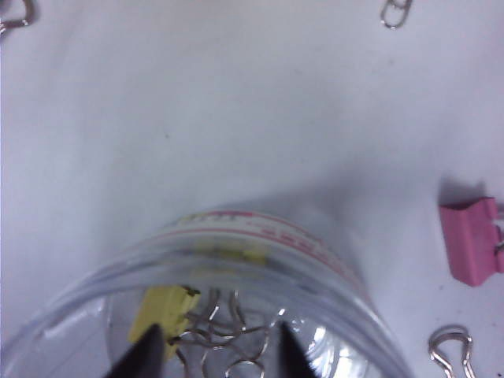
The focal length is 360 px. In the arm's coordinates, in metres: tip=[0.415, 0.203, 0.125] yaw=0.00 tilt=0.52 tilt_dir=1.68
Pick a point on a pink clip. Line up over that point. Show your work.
Pink clip: pixel (473, 238)
Going straight down, the gripper lands at: (237, 291)
Offset right in the image ≈ 0.075 m
Offset up in the image ≈ 0.022 m
Image right, in the arm's axes = (cos(yaw), sin(yaw)) = (cos(0.00), sin(0.00)) = (1.000, 0.000)
Image up, in the arm's axes = (-sin(yaw), cos(yaw)) = (0.000, 1.000)
Move = offset right · image right + offset up · image up = 0.075 · (1.000, 0.000) + 0.022 · (0.000, 1.000) = (0.075, 0.022) m
Target = tip + move = (0.415, 0.203) + (0.075, 0.022) = (0.490, 0.225) m
Length of the move = √(0.075² + 0.022²) = 0.078 m
Lined up before the move (within 0.02 m)? 0.078 ≥ 0.02, so no
